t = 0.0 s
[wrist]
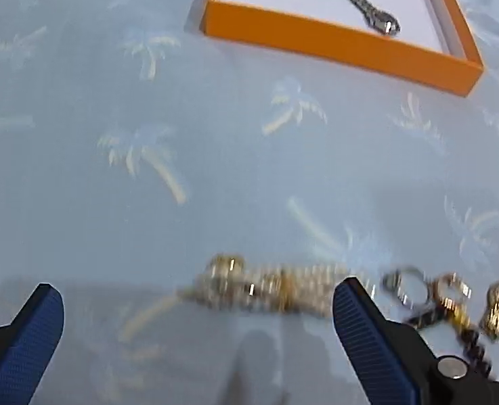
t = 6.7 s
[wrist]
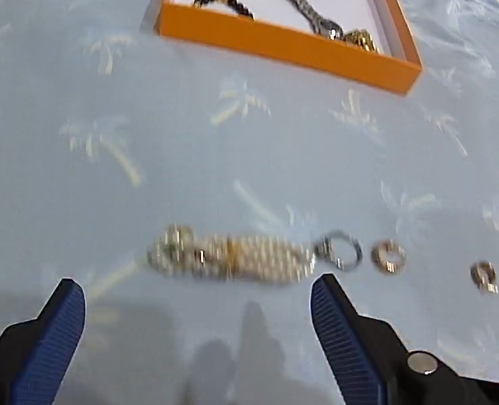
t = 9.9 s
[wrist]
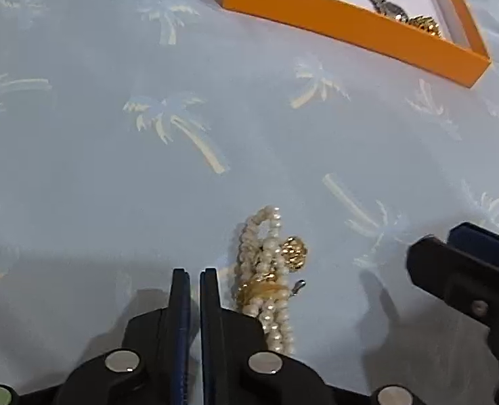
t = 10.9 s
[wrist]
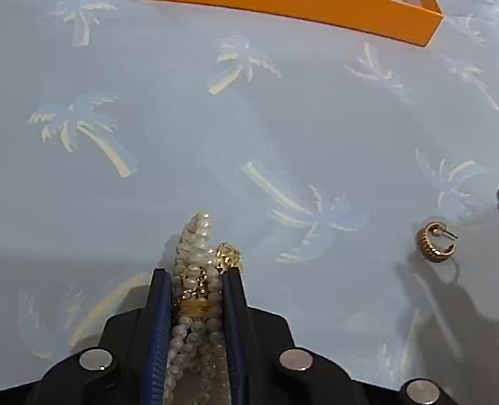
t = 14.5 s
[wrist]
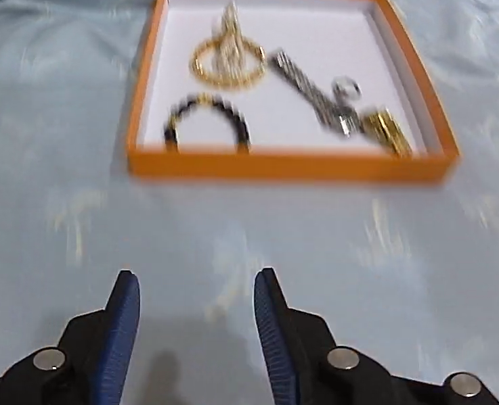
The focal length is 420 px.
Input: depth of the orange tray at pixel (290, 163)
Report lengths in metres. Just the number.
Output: 0.238
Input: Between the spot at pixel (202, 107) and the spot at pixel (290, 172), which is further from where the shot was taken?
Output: spot at pixel (202, 107)
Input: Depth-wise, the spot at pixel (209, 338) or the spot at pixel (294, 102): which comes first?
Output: spot at pixel (209, 338)
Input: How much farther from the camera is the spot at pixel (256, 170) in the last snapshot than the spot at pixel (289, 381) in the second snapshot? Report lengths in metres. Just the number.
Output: 0.090
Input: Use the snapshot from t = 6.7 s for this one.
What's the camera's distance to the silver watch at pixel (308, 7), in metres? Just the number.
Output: 0.349
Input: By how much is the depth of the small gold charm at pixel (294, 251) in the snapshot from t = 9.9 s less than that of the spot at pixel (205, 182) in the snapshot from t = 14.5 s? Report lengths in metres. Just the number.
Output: 0.093
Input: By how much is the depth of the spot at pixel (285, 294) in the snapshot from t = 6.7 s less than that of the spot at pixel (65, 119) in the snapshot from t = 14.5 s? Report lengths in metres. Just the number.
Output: 0.095
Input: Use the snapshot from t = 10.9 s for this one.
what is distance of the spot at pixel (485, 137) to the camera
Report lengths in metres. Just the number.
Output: 0.221
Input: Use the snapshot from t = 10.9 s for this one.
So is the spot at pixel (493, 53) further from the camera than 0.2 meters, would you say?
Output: yes
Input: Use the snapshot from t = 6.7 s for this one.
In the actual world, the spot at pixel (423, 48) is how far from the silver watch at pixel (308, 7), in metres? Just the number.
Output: 0.134
